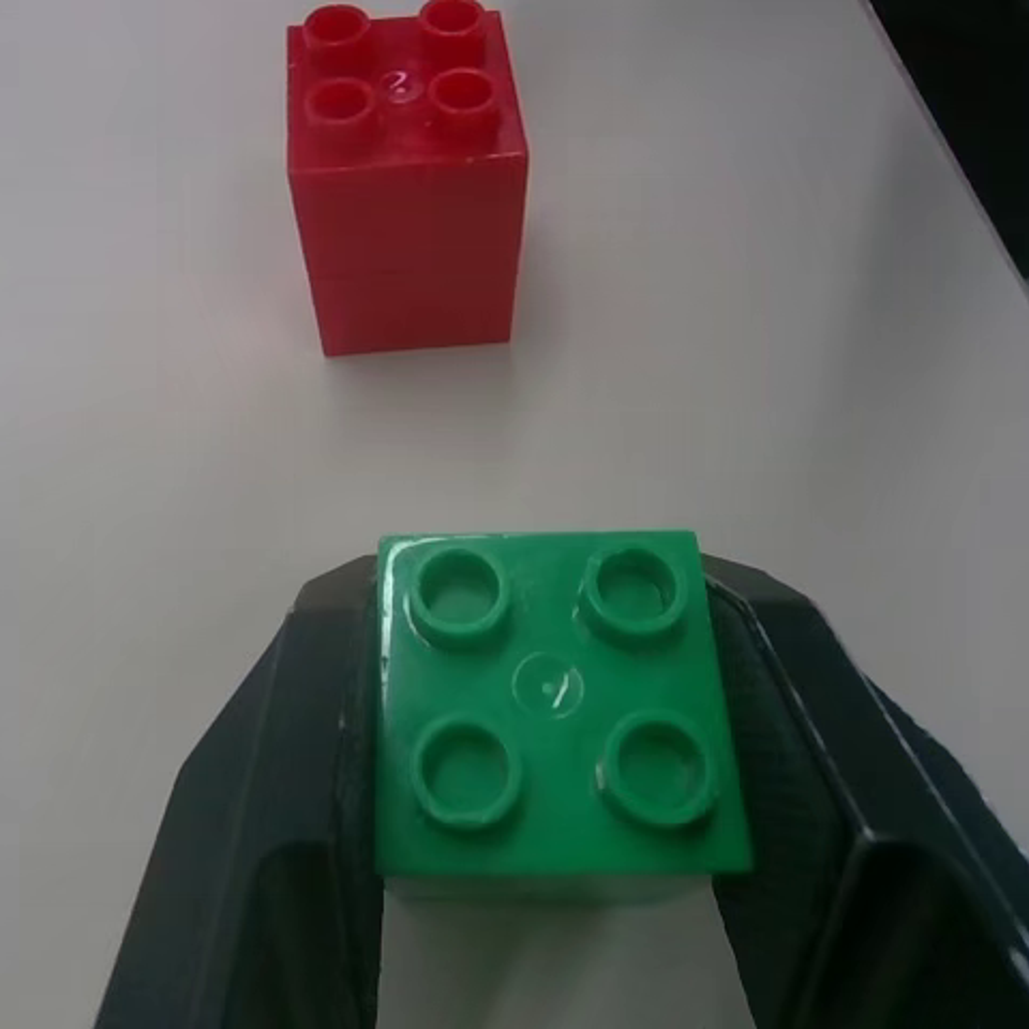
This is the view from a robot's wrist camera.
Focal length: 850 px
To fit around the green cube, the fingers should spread 1.2 inches.
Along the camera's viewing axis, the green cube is 2.9 inches out.
